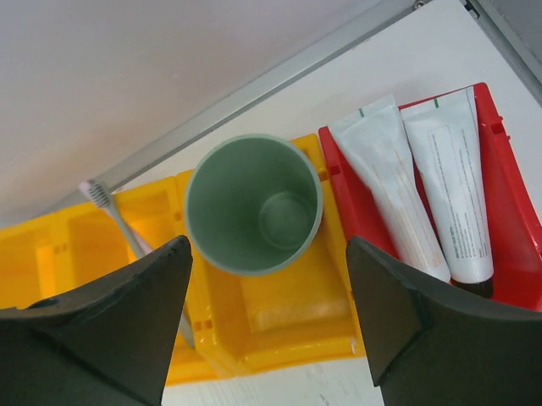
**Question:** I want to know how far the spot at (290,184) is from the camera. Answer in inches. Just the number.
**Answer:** 11.5

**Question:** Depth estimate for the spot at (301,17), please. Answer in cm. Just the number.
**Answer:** 30.4

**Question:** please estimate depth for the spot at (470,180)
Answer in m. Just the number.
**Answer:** 0.232

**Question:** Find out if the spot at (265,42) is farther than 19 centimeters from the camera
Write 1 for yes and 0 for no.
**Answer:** 1

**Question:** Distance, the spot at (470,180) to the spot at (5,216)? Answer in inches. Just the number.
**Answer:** 18.2

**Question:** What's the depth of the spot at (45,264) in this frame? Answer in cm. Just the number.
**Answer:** 37.2

